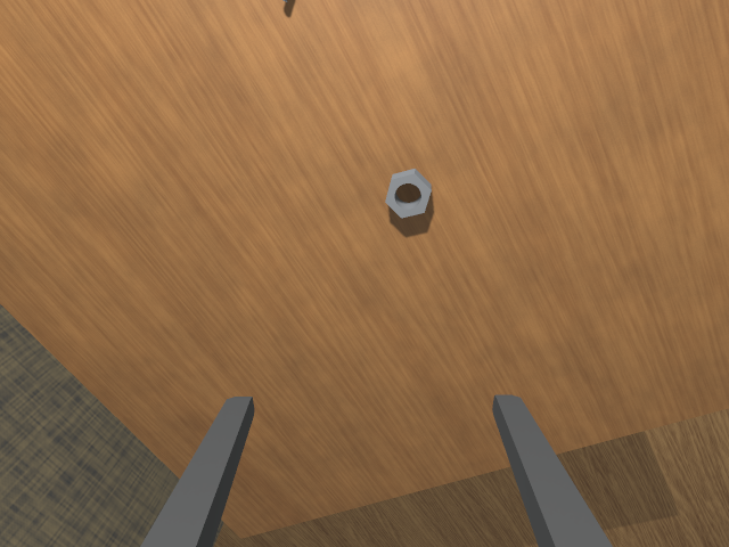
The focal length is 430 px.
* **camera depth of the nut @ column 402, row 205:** 35 cm.
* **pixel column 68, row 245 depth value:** 42 cm.
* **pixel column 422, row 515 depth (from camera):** 181 cm.
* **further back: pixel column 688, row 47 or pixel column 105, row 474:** Pixel column 105, row 474.
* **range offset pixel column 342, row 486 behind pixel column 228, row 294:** 11 cm.
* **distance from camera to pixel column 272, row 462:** 52 cm.
